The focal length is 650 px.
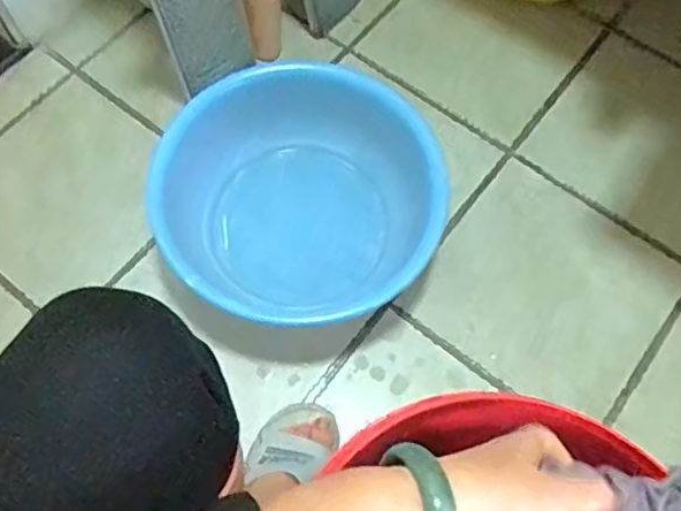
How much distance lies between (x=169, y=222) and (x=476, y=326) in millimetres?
416

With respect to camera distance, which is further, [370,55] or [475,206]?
[370,55]

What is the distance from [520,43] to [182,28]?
1.752ft

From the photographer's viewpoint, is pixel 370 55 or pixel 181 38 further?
pixel 370 55

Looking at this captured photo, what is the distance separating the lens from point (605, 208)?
3.071 ft

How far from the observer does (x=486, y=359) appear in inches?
33.21

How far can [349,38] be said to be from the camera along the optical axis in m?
1.053

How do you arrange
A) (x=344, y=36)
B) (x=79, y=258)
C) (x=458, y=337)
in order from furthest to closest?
(x=344, y=36) > (x=79, y=258) > (x=458, y=337)

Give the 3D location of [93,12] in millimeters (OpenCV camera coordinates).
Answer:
(-400, -395, 1044)

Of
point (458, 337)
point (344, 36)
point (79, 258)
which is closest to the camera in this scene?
point (458, 337)

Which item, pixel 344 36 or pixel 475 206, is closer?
pixel 475 206

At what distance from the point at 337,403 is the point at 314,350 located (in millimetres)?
72

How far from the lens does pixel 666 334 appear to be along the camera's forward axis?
2.820 ft

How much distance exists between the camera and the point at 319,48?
1046 millimetres

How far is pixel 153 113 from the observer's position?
1.035 metres

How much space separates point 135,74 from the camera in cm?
103.6

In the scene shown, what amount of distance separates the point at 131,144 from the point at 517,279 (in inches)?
22.97

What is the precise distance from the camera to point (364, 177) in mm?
882

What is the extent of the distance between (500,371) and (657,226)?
1.021 feet

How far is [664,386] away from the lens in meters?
0.829

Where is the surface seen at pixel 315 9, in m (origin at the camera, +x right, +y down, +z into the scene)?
(-0.038, -0.373, 0.994)

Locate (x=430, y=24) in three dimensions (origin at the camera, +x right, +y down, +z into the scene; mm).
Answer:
(146, -373, 1066)

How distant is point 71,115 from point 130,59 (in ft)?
0.519
